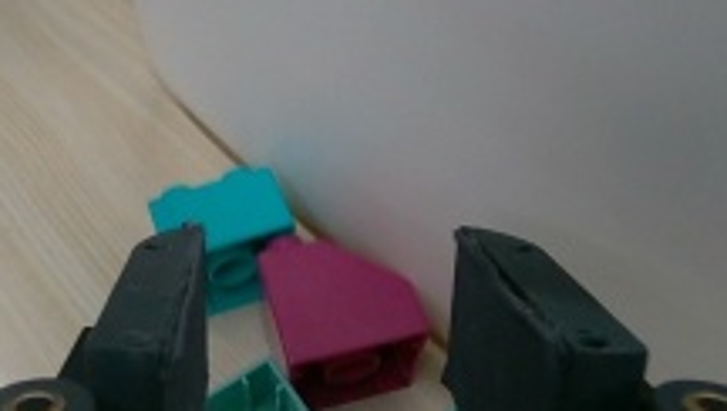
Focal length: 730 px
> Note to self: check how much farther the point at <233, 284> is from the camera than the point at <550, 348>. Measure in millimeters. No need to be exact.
Around 107 millimetres, I think.
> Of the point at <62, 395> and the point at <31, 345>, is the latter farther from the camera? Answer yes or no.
yes
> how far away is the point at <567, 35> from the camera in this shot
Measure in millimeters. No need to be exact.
Maybe 99 millimetres.
